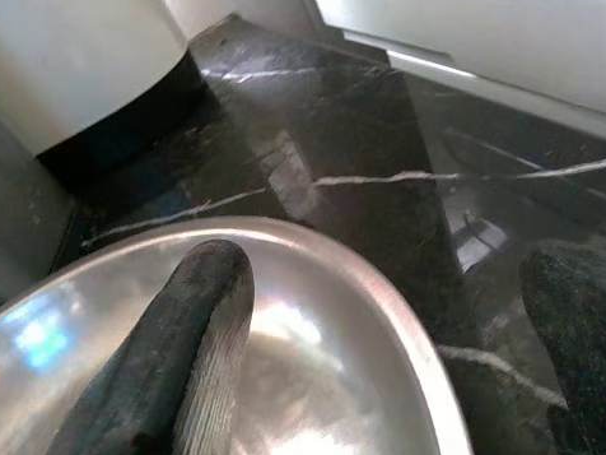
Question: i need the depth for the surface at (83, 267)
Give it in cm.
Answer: Roughly 18.8cm.

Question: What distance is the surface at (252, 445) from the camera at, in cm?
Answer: Roughly 13.9cm.

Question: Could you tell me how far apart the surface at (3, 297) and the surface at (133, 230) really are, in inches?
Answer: They're about 2.6in apart.

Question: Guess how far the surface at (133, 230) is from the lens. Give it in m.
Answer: 0.265m, roughly.

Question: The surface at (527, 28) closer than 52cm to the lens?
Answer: Yes

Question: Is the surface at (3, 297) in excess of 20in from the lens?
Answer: No

